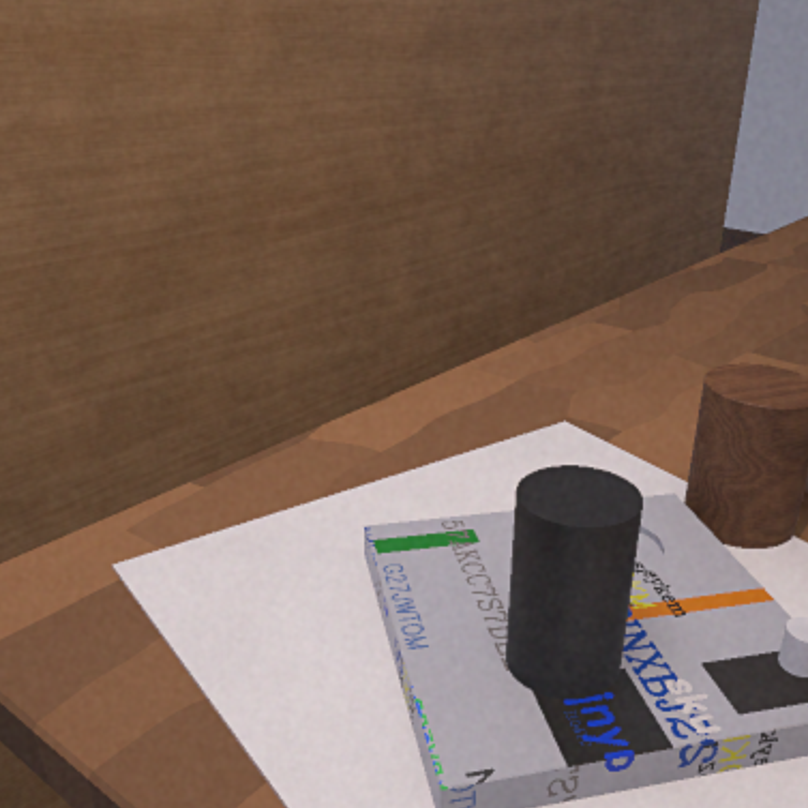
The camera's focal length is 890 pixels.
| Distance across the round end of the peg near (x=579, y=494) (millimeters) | 40 |
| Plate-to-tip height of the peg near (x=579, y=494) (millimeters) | 66 |
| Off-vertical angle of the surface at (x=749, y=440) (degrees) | 0 |
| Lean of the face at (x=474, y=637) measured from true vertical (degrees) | 90 |
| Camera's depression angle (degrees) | 23 |
